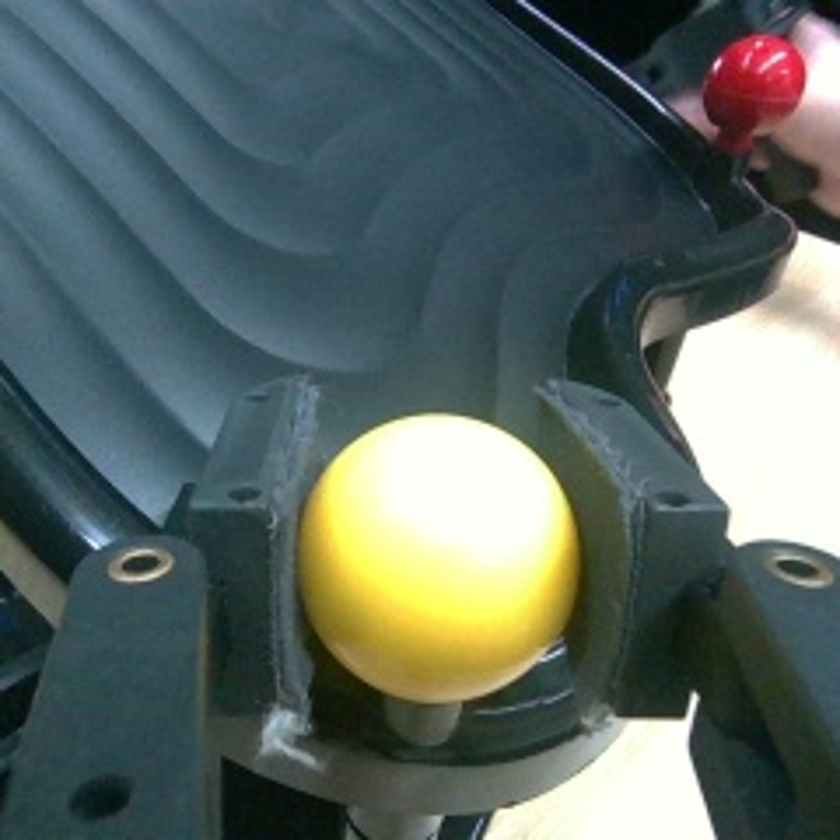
Prompt: Tell me if the yellow ball at x=439, y=544 would slide into a 6 centimeters opening without touching the sides.
Response: Yes

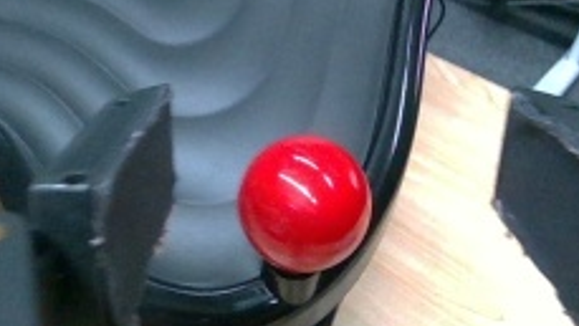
Prompt: Tell me if the red ball at x=304, y=195 would slide into a 1 centimeter opening without touching the sides.
Response: No

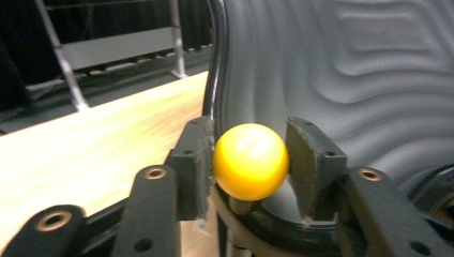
Prompt: Tell me if the yellow knob at x=251, y=161 would slide into a 5 centimeters opening without touching the sides.
Response: Yes

